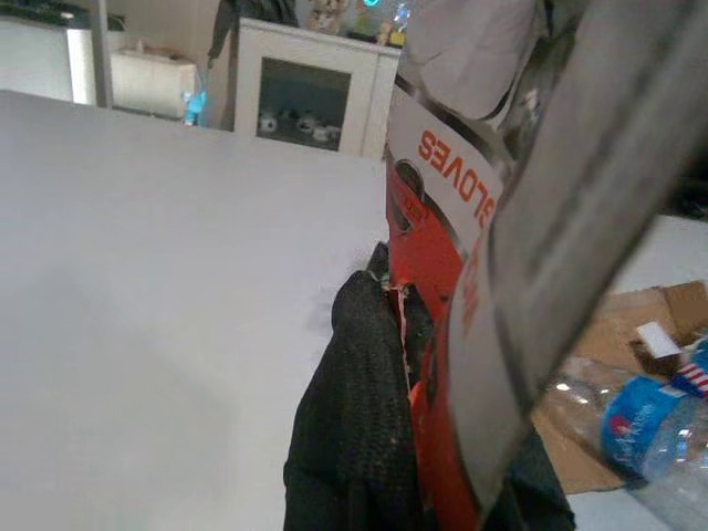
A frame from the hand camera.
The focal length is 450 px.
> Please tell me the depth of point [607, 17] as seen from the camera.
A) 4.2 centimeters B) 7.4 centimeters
A) 4.2 centimeters
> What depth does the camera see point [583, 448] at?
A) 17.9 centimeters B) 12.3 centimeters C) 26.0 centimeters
C) 26.0 centimeters
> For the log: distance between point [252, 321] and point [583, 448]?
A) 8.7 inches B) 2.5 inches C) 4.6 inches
A) 8.7 inches
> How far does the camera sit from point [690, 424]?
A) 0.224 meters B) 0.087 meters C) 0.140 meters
A) 0.224 meters
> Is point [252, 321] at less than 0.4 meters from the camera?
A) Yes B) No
A) Yes
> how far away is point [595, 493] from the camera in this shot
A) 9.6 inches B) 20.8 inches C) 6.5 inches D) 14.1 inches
A) 9.6 inches
